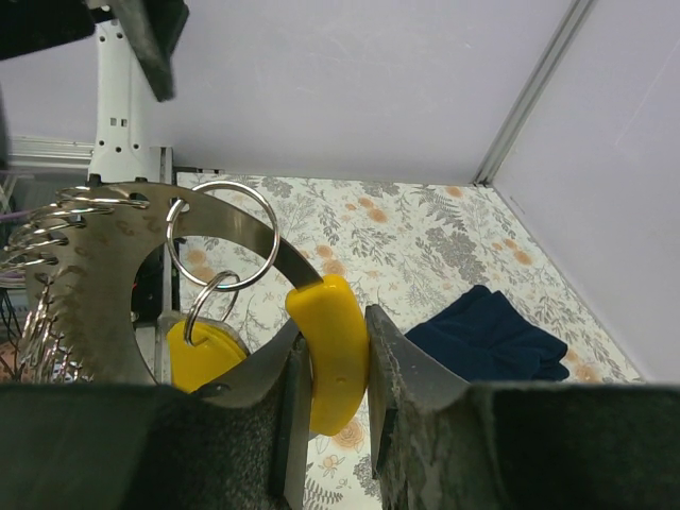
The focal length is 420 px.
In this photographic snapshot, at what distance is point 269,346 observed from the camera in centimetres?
10.1

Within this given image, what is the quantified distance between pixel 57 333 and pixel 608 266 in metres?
0.85

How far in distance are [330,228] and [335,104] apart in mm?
254

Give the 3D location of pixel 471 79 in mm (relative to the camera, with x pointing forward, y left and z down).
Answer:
(838, -258, -366)

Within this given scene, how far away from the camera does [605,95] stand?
74.4 cm

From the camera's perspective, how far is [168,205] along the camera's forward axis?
0.10m

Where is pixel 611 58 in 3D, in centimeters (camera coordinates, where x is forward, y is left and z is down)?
(73.1, -47.6, -35.8)

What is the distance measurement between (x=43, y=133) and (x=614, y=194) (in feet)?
3.28

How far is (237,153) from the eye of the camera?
0.82m

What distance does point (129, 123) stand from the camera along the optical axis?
17.69 inches

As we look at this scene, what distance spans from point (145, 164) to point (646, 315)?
2.589ft

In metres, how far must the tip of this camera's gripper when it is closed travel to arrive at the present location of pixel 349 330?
0.04

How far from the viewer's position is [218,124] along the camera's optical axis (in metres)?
0.77

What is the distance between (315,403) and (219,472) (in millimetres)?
75

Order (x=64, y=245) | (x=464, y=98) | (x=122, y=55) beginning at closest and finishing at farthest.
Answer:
(x=64, y=245) → (x=122, y=55) → (x=464, y=98)

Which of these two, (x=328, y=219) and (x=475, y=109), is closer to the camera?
(x=328, y=219)

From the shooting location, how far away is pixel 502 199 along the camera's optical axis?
0.96 m

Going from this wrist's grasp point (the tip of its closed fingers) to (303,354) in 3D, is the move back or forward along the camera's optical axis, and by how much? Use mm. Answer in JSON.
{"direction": "back", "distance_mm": 42}

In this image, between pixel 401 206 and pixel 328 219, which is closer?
pixel 328 219

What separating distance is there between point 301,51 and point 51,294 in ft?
2.34

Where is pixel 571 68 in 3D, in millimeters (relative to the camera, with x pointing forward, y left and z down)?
(807, -446, -376)

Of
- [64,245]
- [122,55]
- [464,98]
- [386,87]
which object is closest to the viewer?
[64,245]

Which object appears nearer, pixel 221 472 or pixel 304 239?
pixel 221 472

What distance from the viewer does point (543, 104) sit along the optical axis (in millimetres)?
873

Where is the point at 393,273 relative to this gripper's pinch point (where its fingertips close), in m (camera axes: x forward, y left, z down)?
(0.544, -0.084, 0.004)

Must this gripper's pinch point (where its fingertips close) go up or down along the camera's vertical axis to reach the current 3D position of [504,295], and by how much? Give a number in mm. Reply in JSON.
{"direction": "down", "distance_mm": 40}

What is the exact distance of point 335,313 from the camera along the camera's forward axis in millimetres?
103
